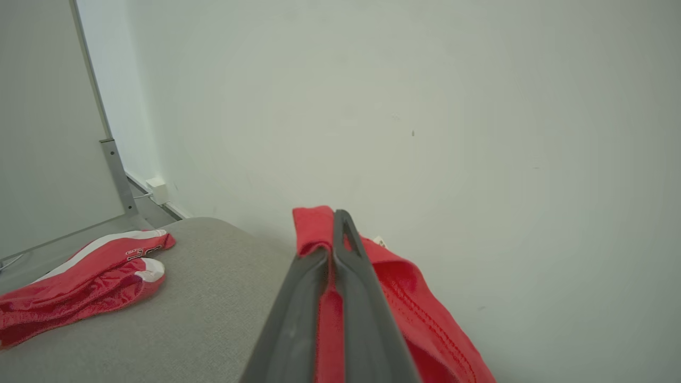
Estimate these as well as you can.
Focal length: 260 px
Between point 275,190 and point 517,199, the object deeper in the scene is point 275,190.
Along the camera's viewing axis, point 210,36 is 587 millimeters out.
Point 266,215 is at a depth of 682 millimeters.
Between point 428,249 and point 64,365, the one that comes first in depth is point 64,365.
The real-world distance between point 266,215 and point 428,249 is approximately 424 millimeters.
The scene depth at point 587,115 is 269 millimeters.
Point 517,199 lies at a distance from point 275,190 of about 486 millimeters.
